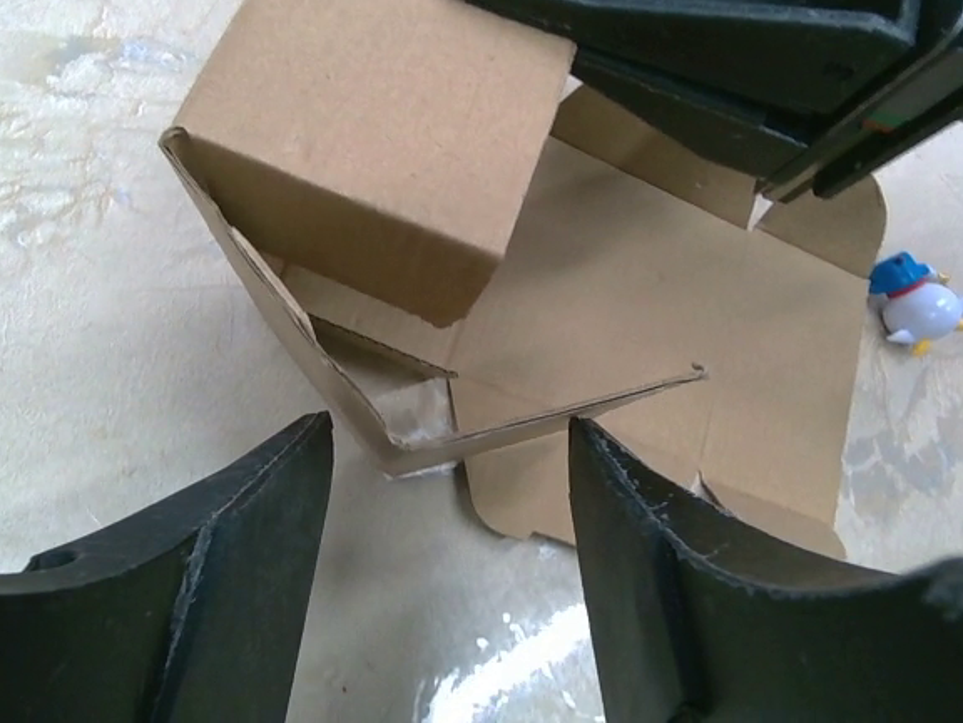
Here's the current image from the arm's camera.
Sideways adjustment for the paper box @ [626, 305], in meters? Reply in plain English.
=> With respect to the gripper tips, the lateral displacement of the paper box @ [626, 305] is 0.063 m right.
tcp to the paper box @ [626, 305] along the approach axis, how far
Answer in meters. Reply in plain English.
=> Only counting the approach direction, the paper box @ [626, 305] is forward of the fingertip plane by 0.092 m.
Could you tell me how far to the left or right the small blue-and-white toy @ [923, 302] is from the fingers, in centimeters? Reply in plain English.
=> To be in line with the small blue-and-white toy @ [923, 302], the fingertips should slide 20.3 cm right.
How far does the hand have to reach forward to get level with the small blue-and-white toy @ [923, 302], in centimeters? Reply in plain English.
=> Along the tool axis, the small blue-and-white toy @ [923, 302] sits beyond the tool tip by 11.7 cm.
